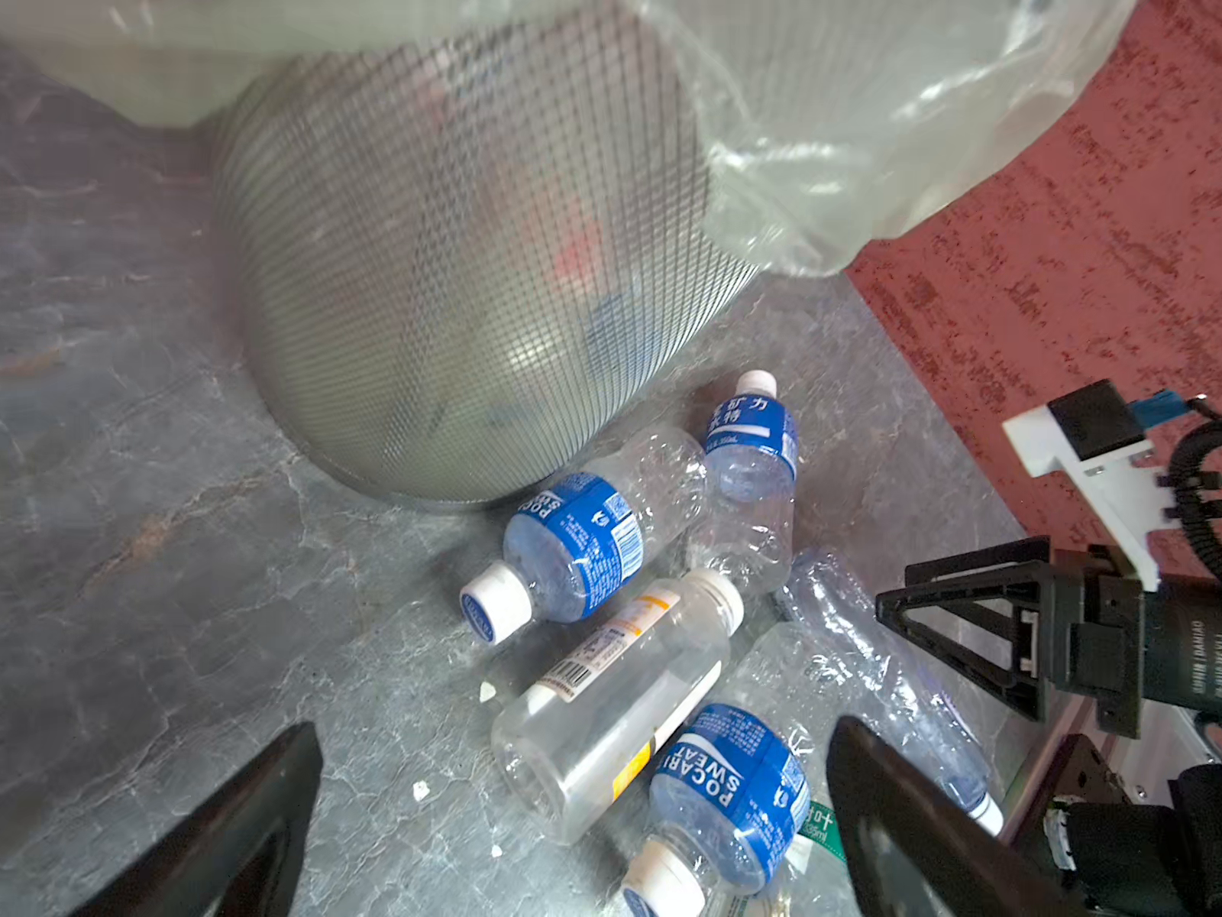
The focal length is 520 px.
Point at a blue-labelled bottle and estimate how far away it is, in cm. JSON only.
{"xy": [586, 533], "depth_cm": 25.3}
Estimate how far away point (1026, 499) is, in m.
0.603
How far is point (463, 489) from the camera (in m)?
0.270
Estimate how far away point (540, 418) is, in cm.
22.0
